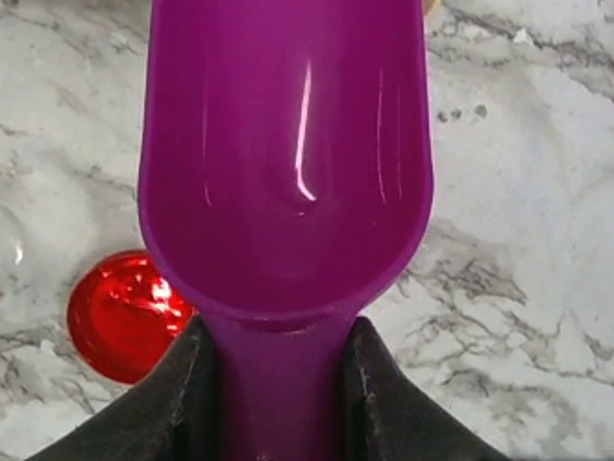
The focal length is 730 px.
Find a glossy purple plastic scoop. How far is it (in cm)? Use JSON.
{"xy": [285, 169], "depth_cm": 16.0}
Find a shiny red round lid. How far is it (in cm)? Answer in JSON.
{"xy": [124, 313], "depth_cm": 33.9}
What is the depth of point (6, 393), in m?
0.348
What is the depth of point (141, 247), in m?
0.336
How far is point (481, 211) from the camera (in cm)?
35.3
